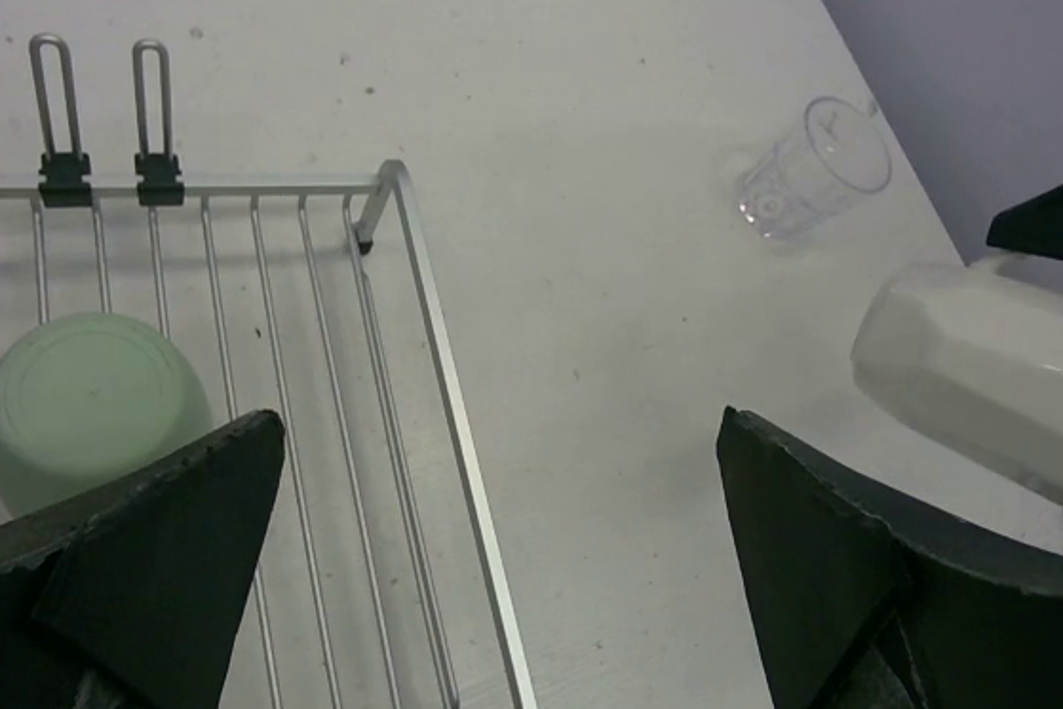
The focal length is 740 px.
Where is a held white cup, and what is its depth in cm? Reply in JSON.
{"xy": [1008, 377], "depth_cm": 27.5}
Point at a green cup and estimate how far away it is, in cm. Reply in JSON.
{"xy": [96, 405], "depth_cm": 21.8}
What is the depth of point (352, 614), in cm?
36.9
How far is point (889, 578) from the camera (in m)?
0.080
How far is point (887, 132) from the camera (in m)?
0.749
